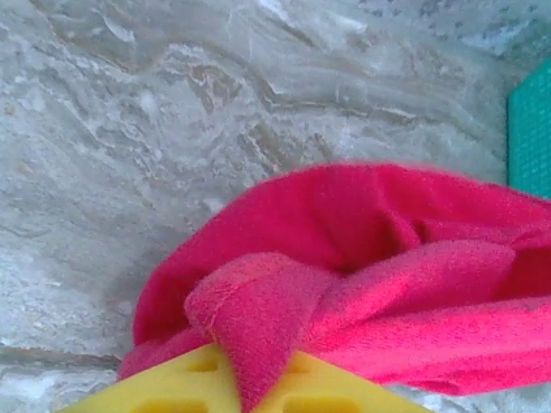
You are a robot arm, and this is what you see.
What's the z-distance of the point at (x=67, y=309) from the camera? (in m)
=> About 0.353 meters from the camera.
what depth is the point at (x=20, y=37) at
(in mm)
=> It's 384 millimeters away.
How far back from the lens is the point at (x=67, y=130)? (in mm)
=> 385 millimeters from the camera.
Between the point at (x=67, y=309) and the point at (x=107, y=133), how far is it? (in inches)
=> Roughly 5.5 inches.
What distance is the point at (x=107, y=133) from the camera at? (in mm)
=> About 402 millimeters.
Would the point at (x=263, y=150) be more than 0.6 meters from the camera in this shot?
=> nope
